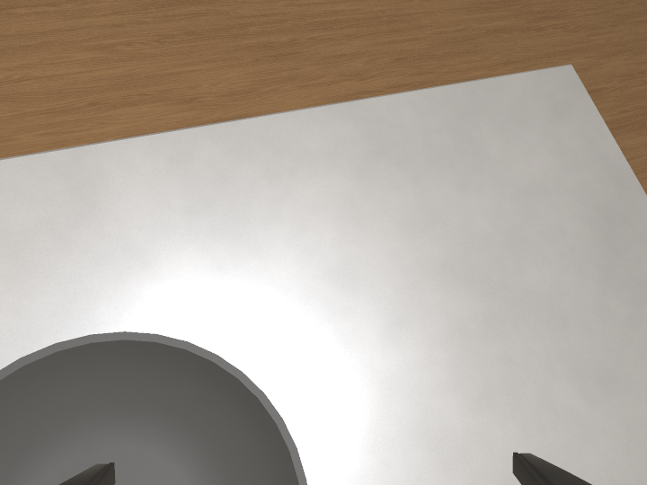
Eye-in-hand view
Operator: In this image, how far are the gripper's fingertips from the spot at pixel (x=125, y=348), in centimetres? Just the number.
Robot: 9.0
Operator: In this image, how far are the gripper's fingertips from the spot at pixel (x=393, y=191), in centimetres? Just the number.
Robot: 17.3
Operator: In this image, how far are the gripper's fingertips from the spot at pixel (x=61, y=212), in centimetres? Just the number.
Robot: 16.3
